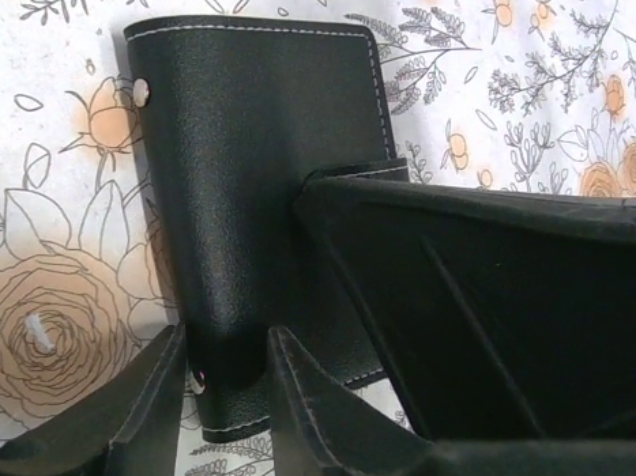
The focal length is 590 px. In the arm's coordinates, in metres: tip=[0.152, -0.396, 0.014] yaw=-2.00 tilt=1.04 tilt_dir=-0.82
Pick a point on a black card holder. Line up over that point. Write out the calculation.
Black card holder: pixel (263, 110)
Spot straight below the gripper: (227, 336)
Offset right in the picture ≈ 0.008 m
Offset up in the picture ≈ 0.059 m
Picture right, in the arm's axes = (cos(yaw), sin(yaw)) = (cos(-2.00), sin(-2.00)) = (-0.416, -0.909)
Picture up, in the arm's axes = (-sin(yaw), cos(yaw)) = (0.909, -0.416)
Move = offset right × picture right + offset up × picture up = 0.008 × (-0.416, -0.909) + 0.059 × (0.909, -0.416) = (0.050, -0.032) m
Target = tip + move = (0.152, -0.396) + (0.050, -0.032) = (0.202, -0.428) m
Distance to move = √(0.050² + (-0.032)²) = 0.059 m
Lined up before moving (within 0.02 m)? 0.059 ≥ 0.02, so no
